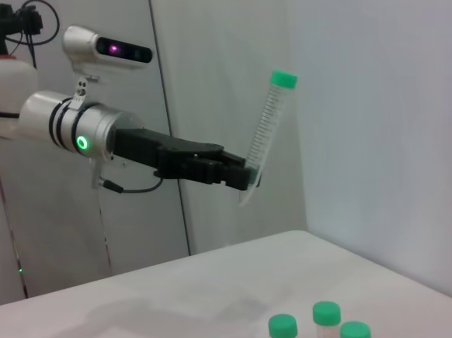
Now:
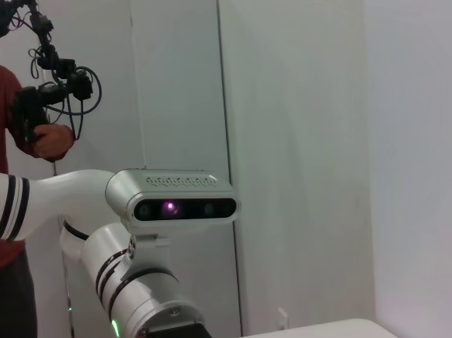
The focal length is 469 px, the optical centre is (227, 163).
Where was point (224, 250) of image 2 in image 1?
[170, 197]
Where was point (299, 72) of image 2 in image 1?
[228, 14]
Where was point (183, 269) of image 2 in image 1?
[132, 218]
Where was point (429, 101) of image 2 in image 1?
[341, 29]
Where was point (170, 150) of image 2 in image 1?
[107, 103]
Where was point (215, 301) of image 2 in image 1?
[165, 245]
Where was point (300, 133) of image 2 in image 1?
[233, 75]
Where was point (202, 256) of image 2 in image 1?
[149, 205]
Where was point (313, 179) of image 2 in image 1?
[248, 117]
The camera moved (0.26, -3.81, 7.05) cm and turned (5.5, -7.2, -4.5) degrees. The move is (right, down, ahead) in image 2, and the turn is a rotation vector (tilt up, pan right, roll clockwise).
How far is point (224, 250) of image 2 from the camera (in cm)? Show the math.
In image 1: (170, 197)
Lens distortion: small
Without the rotation = (170, 197) rotated by (-5.5, 7.2, 4.5) degrees = (225, 240)
Shift in y = 240 - 250 = -10 px
Pixels from centre = 240 - 163 = 77 px
Depth = (focal length * move down - pixels from centre * move ahead) / shift = (469 * (-3.81) - 77 * 7.05) / (-10) = (-1786.89 - 542.85) / (-10) = -2329.74 / (-10) = 233.0 cm
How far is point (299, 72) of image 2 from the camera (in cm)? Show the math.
In image 1: (228, 14)
Lens distortion: small
Without the rotation = (228, 14) rotated by (-5.5, 7.2, 4.5) degrees = (296, 64)
Shift in y = 64 - 72 = -8 px, too small to triangulate
Depth: about 145.0 cm
